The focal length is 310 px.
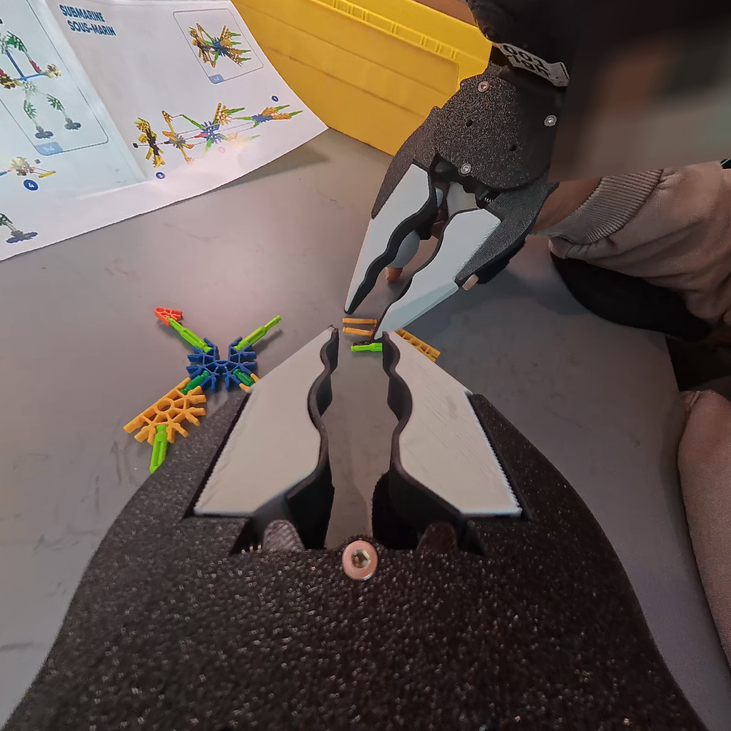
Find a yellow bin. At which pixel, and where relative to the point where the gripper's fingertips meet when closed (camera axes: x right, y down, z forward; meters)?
(367, 67), offset (0.003, -0.298, 0.169)

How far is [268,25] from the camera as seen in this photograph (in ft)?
1.07

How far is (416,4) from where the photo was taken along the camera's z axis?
41.3 cm

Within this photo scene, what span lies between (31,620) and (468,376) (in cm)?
24.2

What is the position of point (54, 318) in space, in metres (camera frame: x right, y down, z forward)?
(-0.181, -0.027, 0.178)

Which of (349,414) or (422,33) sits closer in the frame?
(349,414)

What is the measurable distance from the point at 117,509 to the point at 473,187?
0.815ft

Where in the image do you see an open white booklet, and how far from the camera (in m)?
[118,118], 0.240 m

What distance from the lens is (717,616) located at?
16.4 cm

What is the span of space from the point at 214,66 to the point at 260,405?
14.71 inches

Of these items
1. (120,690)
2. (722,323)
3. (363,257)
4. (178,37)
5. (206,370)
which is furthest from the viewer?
(722,323)

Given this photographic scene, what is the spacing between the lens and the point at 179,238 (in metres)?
0.23

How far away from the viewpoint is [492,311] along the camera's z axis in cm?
26.7

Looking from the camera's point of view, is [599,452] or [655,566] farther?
[599,452]

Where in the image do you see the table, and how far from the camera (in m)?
(221,253), 0.235 m

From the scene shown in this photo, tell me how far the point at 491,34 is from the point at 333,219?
0.594 ft

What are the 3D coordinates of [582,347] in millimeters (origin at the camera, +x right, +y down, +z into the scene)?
(190, -16, 268)

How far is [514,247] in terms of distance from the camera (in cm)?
17.4

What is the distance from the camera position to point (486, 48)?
1.369 feet

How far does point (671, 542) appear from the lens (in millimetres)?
186
